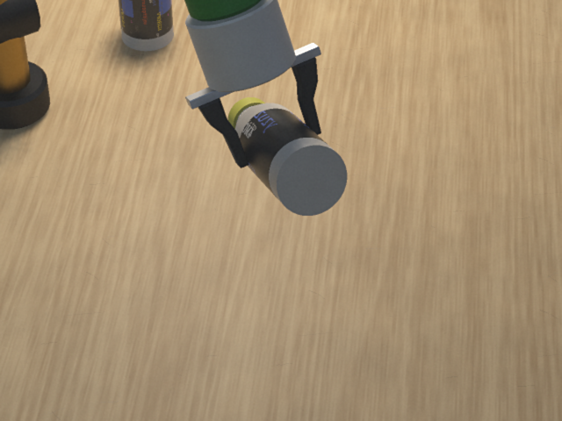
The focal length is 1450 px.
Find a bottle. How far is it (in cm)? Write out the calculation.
Pixel: (289, 157)
Opposite edges: (260, 178), (309, 129)
Size in the image = sqrt((309 - 260)**2 + (178 - 129)**2) = 69 px
True size ~ 4.2 cm
Depth = focal length * true size / size in the image = 1450 * 4.2 / 69 = 88.3 cm
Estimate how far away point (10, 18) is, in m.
1.33
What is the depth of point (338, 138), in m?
1.39
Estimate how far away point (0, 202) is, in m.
1.33
